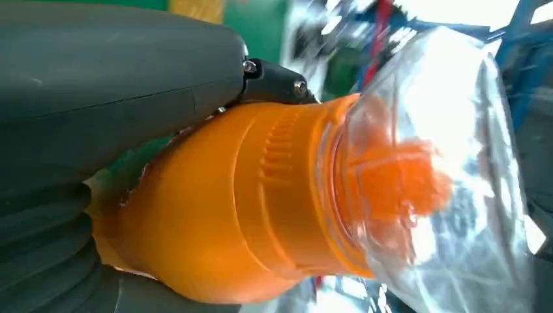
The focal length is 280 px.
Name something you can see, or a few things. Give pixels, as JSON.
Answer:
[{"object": "bottle", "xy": [247, 208]}]

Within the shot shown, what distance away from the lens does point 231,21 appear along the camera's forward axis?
581 mm
